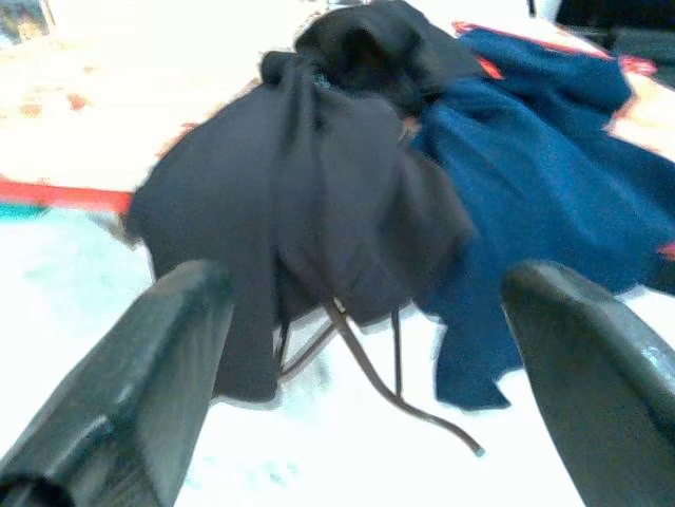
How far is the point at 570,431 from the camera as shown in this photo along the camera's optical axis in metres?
0.078

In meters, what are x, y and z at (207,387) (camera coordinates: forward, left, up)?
(0.085, 0.026, -0.027)

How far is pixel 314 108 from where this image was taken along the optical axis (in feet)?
0.976

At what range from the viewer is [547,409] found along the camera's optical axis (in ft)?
0.282

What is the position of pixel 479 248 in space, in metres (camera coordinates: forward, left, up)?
(0.274, -0.087, 0.002)

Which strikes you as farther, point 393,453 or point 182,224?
point 393,453

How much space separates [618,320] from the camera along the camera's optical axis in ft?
0.231

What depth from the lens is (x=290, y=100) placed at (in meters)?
0.296

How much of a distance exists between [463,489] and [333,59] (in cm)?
82.9

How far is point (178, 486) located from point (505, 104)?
327mm

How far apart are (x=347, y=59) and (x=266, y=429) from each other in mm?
793

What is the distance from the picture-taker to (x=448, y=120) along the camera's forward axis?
1.013ft

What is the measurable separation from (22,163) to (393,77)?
0.278 m

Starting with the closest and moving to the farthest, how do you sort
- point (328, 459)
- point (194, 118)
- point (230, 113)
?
1. point (230, 113)
2. point (194, 118)
3. point (328, 459)

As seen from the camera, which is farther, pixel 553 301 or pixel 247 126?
pixel 247 126

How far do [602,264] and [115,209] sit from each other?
313mm

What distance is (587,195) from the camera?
0.288 m

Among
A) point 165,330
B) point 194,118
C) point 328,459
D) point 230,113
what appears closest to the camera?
point 165,330

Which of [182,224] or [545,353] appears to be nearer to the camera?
[545,353]

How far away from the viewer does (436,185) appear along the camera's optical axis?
27.1 centimetres

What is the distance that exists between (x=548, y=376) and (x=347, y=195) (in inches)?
7.33

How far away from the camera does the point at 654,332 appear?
0.067 meters

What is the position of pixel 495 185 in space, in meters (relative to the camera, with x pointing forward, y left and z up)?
(0.277, -0.099, 0.043)
